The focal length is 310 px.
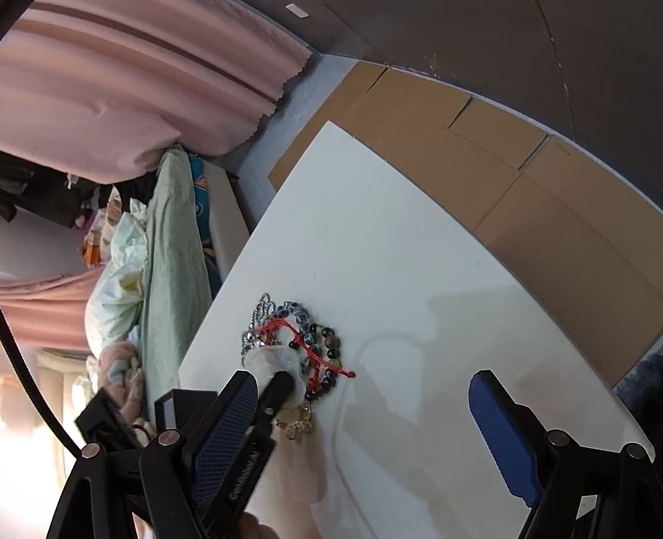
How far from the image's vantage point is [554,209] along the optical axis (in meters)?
0.47

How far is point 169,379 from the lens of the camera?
0.49 m

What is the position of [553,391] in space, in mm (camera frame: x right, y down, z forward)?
(99, 53, 103)

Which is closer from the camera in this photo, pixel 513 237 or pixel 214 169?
pixel 513 237

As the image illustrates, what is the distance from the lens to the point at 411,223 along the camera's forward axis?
0.19m

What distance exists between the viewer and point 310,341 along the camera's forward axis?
8.74 inches

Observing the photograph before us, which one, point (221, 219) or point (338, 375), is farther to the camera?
point (221, 219)

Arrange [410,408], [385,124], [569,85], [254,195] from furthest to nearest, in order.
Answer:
[254,195], [385,124], [569,85], [410,408]

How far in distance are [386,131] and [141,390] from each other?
98.9cm

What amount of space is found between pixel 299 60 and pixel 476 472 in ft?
5.62

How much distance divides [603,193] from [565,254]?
0.515 ft

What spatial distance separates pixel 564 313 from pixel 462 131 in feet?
1.65

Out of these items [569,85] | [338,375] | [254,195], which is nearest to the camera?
[338,375]

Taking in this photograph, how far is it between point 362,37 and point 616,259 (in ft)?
3.23

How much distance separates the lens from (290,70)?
52.21 inches

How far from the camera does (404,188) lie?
0.20 m

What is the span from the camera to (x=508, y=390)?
120 millimetres

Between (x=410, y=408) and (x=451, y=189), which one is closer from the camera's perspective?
(x=410, y=408)

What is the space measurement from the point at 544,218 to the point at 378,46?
30.81 inches

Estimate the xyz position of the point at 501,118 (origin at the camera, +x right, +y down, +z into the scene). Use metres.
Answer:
(0.399, -0.380, 0.597)

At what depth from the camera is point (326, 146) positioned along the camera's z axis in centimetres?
27.7

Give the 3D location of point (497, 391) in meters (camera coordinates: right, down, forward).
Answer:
(0.054, 0.040, 0.084)

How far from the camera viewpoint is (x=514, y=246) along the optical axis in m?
0.53
